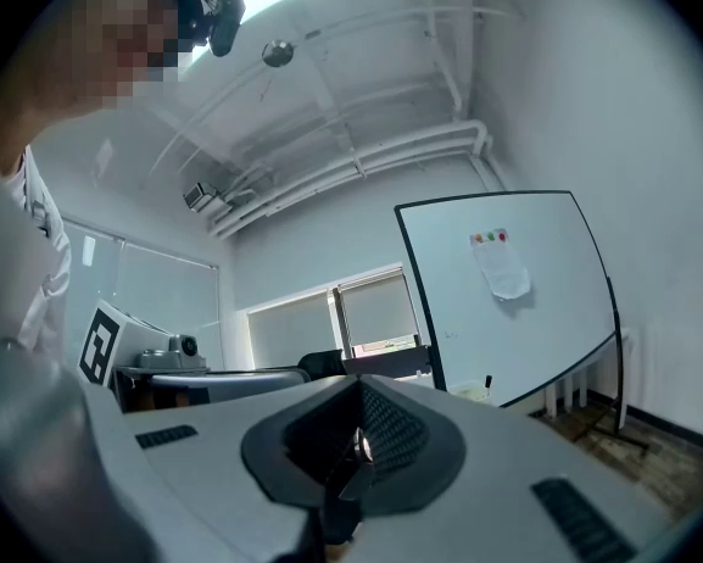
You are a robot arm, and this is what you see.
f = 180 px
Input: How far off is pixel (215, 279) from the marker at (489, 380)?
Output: Approximately 2.79 m.
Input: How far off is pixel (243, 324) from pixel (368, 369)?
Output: Approximately 1.81 m.
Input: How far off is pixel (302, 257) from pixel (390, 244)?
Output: Approximately 0.99 m.
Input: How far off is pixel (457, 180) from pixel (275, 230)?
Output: Approximately 2.24 m.
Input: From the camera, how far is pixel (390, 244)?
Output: Approximately 1.79 m.
